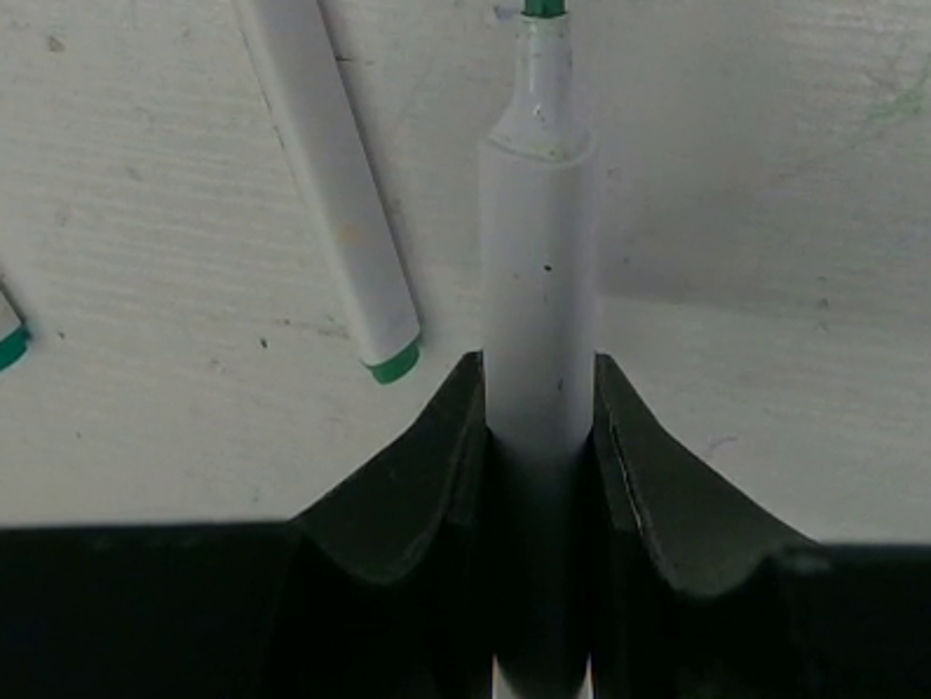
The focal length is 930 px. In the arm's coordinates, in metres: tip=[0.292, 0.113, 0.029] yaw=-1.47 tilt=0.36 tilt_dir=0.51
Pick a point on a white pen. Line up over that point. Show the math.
White pen: at (540, 228)
Spot straight below the gripper: (557, 257)
Offset right in the image ≈ 0.006 m
Offset up in the image ≈ 0.040 m
Image right, in the arm's axes = (cos(yaw), sin(yaw)) = (cos(-1.47), sin(-1.47)) = (0.101, -0.995)
Image up, in the arm's axes = (-sin(yaw), cos(yaw)) = (0.995, 0.101)
Move = offset right × image right + offset up × image up = 0.006 × (0.101, -0.995) + 0.040 × (0.995, 0.101) = (0.040, -0.002) m
Target = tip + move = (0.292, 0.113) + (0.040, -0.002) = (0.332, 0.111) m
Length of the move = √(0.040² + (-0.002)²) = 0.040 m
Lined up to begin with (within 0.02 m)? 0.040 ≥ 0.02, so no
